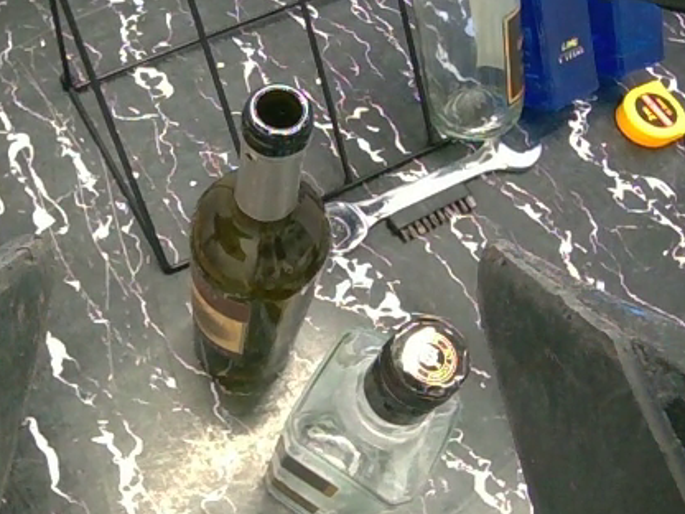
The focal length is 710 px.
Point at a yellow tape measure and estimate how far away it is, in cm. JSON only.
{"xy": [652, 112], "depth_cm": 64.1}
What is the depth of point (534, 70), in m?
0.605
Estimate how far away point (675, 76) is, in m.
0.692
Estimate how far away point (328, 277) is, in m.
0.554
